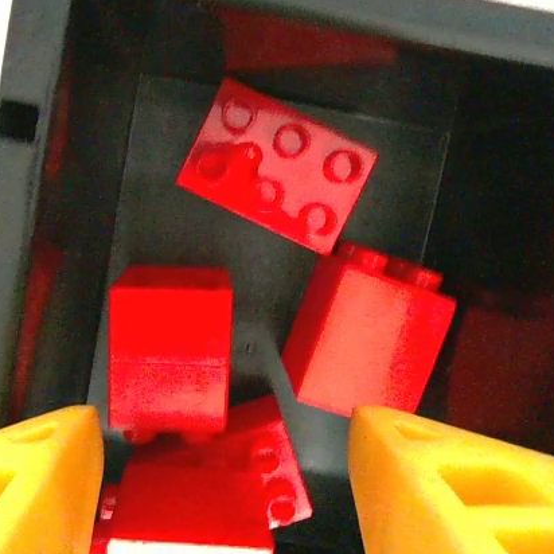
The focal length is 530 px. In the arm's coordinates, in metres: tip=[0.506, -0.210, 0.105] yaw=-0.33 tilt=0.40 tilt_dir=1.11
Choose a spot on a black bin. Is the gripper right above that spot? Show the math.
Black bin: at (15, 249)
Where the gripper would land: (214, 364)
Error right in the picture: about -0.034 m
Error up in the picture: about 0.033 m
Picture right, in the arm's axes = (cos(yaw), sin(yaw)) = (cos(-0.33), sin(-0.33)) = (0.946, -0.324)
Picture up, in the arm's axes = (-sin(yaw), cos(yaw)) = (0.324, 0.946)
Move = error right * picture right + error up * picture up = -0.034 * (0.946, -0.324) + 0.033 * (0.324, 0.946) = (-0.021, 0.042) m
New position = tip + move = (0.506, -0.210) + (-0.021, 0.042) = (0.485, -0.168) m
Distance to move = sqrt((-0.021)^2 + 0.042^2) = 0.047 m
Lined up (within 0.02 m)? 0.047 >= 0.02, so no
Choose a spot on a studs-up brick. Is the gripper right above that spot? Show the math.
Studs-up brick: at (276, 166)
Where the gripper would land: (214, 364)
Error right in the picture: about 0.018 m
Error up in the picture: about 0.050 m
Picture right, in the arm's axes = (cos(yaw), sin(yaw)) = (cos(-0.33), sin(-0.33)) = (0.946, -0.324)
Picture up, in the arm's axes = (-sin(yaw), cos(yaw)) = (0.324, 0.946)
Move = error right * picture right + error up * picture up = 0.018 * (0.946, -0.324) + 0.050 * (0.324, 0.946) = (0.033, 0.041) m
New position = tip + move = (0.506, -0.210) + (0.033, 0.041) = (0.539, -0.169) m
Distance to move = sqrt(0.033^2 + 0.041^2) = 0.053 m
Lined up (within 0.02 m)? 0.053 >= 0.02, so no
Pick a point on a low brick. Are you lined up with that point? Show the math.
Low brick: at (203, 491)
Where the gripper would land: (214, 364)
Error right in the picture: about -0.003 m
Error up in the picture: about -0.029 m
Picture right, in the arm's axes = (cos(yaw), sin(yaw)) = (cos(-0.33), sin(-0.33)) = (0.946, -0.324)
Picture up, in the arm's axes = (-sin(yaw), cos(yaw)) = (0.324, 0.946)
Move = error right * picture right + error up * picture up = -0.003 * (0.946, -0.324) + (-0.029) * (0.324, 0.946) = (-0.012, -0.026) m
New position = tip + move = (0.506, -0.210) + (-0.012, -0.026) = (0.494, -0.236) m
Distance to move = sqrt((-0.012)^2 + (-0.026)^2) = 0.029 m
Lined up (within 0.02 m)? 0.029 >= 0.02, so no
